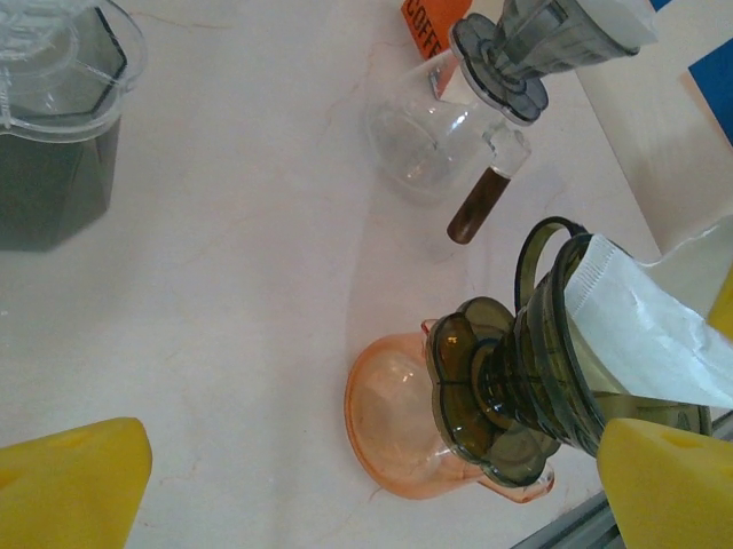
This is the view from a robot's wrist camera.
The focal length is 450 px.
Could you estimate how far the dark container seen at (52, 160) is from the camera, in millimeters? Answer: 168 mm, roughly.
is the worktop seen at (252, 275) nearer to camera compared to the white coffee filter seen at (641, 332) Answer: no
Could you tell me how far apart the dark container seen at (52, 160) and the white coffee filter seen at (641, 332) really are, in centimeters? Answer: The distance is about 21.8 cm.
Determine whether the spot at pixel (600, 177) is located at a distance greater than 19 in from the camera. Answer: yes
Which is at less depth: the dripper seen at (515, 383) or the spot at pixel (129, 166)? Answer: The dripper seen at (515, 383).
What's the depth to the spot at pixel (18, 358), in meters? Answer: 0.202 m, roughly.
